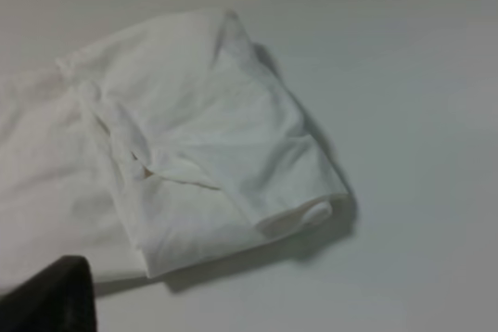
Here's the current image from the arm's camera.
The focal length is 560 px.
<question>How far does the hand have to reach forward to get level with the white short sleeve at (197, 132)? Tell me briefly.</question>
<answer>That'd be 35.9 cm.</answer>
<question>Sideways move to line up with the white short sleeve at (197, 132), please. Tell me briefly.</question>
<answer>Roughly 7.2 cm left for the white short sleeve at (197, 132).</answer>
